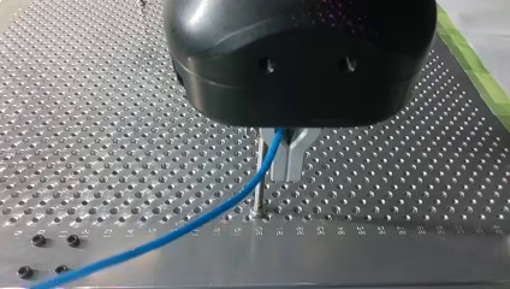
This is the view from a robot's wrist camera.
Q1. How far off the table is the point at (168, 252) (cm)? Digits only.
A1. 0.0

